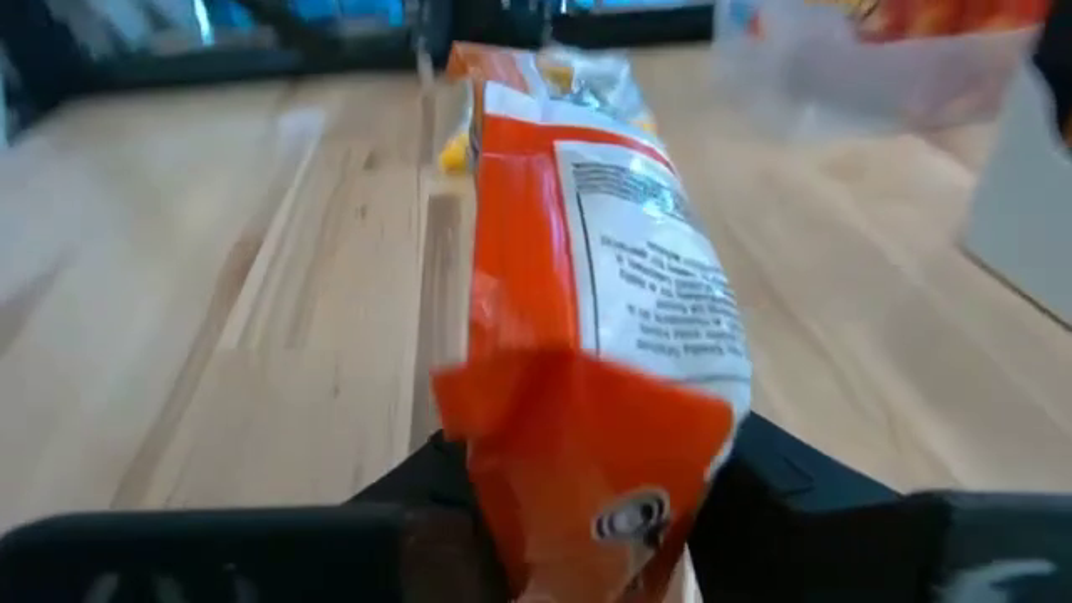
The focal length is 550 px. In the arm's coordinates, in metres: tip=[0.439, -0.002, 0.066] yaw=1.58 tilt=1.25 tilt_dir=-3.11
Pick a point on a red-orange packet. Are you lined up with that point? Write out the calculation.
Red-orange packet: pixel (585, 287)
Going straight down, the gripper lands at: (599, 394)
Gap right in the picture ≈ -0.003 m
Gap up in the picture ≈ -0.022 m, ignoring height (the point only appears above the landing spot because of the viewpoint)
Picture right, in the arm's axes = (cos(yaw), sin(yaw)) = (cos(1.58), sin(1.58)) = (-0.009, 1.000)
Picture up, in the arm's axes = (-sin(yaw), cos(yaw)) = (-1.000, -0.009)
Move = gap right × picture right + gap up × picture up = -0.003 × (-0.009, 1.000) + (-0.022) × (-1.000, -0.009) = (0.022, -0.003) m
Goal = tip + move = (0.439, -0.002) + (0.022, -0.003) = (0.461, -0.005) m
Distance to move = √(0.022² + (-0.003)²) = 0.022 m
Lined up (within 0.02 m)? 0.022 ≥ 0.02, so no
